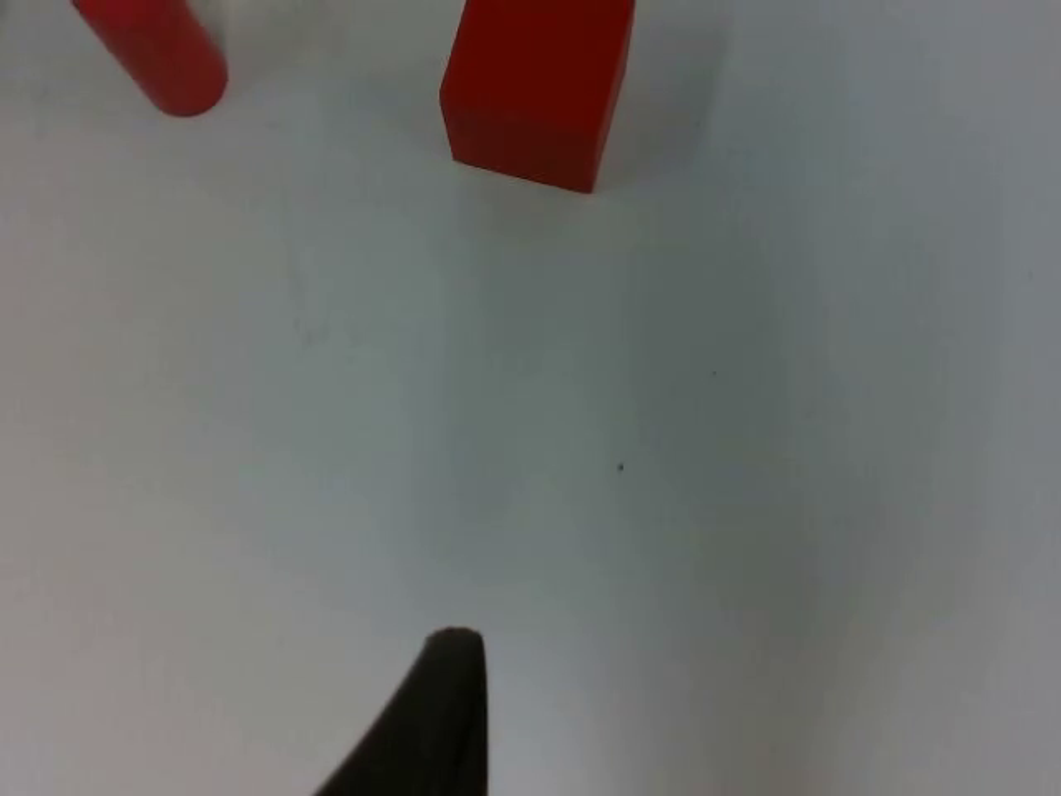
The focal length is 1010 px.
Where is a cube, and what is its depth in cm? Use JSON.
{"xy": [536, 70], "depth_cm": 30.0}
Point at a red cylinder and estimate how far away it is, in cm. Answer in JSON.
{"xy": [156, 37], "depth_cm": 30.7}
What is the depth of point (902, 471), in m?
0.324
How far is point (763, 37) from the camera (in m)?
0.351
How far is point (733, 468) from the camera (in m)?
0.326
